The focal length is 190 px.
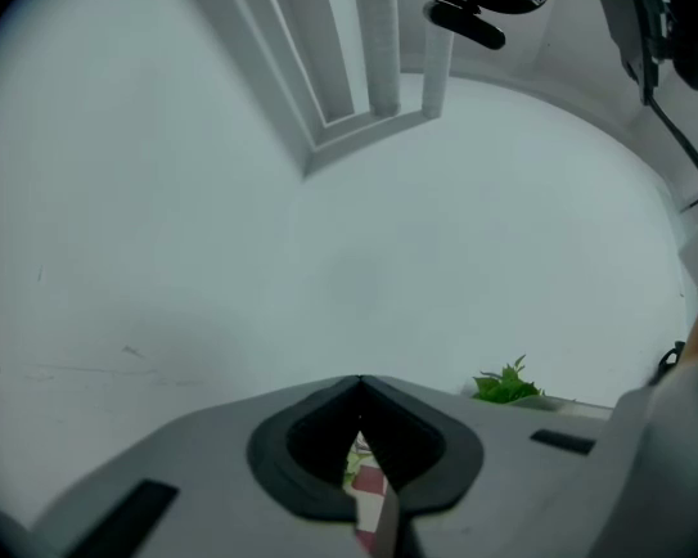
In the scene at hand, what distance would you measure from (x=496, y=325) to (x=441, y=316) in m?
0.16

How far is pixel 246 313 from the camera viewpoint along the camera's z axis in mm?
499

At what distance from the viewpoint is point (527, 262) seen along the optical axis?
17.93 inches

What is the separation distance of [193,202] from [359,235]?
1.421 ft

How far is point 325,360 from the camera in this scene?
0.51 meters

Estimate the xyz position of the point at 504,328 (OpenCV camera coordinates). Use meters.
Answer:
(0.424, 0.134, 0.432)

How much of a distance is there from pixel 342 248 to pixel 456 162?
1.697ft

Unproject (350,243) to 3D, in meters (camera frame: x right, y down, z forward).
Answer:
(0.004, -0.107, 0.581)

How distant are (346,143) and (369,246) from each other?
474 mm

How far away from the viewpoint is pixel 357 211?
602mm

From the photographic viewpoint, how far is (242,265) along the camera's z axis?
470 mm

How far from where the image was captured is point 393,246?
1.809 feet

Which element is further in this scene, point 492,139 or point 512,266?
point 492,139

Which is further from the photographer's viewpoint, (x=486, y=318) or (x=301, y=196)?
(x=301, y=196)

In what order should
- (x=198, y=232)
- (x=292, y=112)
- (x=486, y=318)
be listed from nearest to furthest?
1. (x=198, y=232)
2. (x=486, y=318)
3. (x=292, y=112)

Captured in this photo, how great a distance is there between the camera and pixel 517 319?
0.43 metres

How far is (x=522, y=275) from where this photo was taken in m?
0.45

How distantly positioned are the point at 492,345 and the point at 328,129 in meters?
1.02

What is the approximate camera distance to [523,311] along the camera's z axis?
42.9cm

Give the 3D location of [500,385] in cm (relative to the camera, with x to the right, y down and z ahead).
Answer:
(32.3, 22.6, 31.5)

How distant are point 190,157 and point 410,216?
57.1 centimetres

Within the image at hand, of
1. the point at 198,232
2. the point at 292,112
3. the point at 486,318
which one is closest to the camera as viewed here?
the point at 198,232
